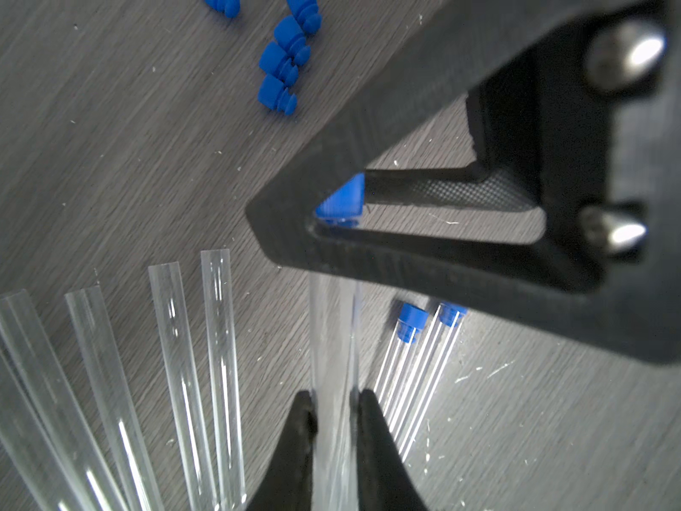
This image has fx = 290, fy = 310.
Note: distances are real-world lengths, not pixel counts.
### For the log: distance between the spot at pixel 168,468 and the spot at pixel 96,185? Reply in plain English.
The spot at pixel 96,185 lies at a distance from the spot at pixel 168,468 of about 0.16 m.

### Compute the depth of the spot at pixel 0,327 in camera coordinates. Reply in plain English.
The spot at pixel 0,327 lies at roughly 0.15 m from the camera.

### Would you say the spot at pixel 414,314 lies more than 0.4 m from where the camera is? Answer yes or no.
no

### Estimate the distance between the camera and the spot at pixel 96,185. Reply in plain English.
The z-distance from the camera to the spot at pixel 96,185 is 0.16 m.

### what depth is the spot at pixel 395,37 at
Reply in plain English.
In camera coordinates, the spot at pixel 395,37 has a depth of 0.18 m.

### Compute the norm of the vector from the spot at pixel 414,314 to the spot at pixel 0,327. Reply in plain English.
Straight-line distance, the spot at pixel 414,314 to the spot at pixel 0,327: 0.24 m.

